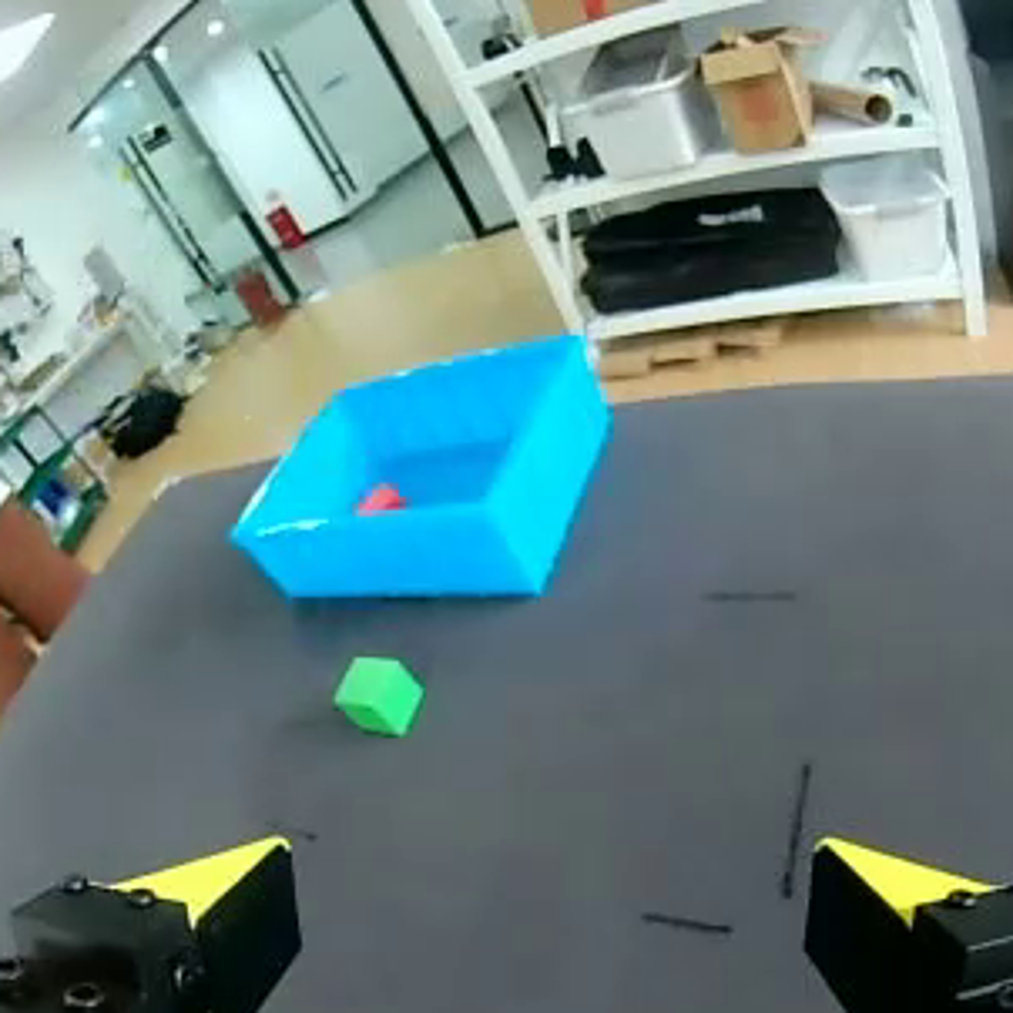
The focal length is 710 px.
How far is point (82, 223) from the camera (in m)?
3.349
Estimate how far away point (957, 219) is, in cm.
134.0
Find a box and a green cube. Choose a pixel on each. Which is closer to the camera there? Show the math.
Box: pixel (417, 558), depth ≈ 40.5 cm
Green cube: pixel (384, 696), depth ≈ 36.3 cm
Compare the depths: 36.3 < 40.5
Closer to the camera: green cube
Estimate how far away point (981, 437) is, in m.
0.353
